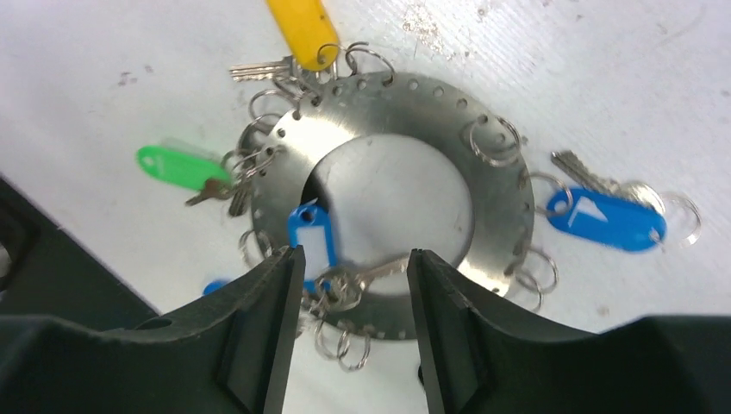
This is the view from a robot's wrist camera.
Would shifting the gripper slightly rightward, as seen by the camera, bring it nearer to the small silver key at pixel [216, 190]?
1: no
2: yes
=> 1
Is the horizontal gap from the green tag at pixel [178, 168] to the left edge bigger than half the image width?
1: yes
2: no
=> 2
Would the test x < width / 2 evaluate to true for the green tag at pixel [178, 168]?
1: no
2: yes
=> 2
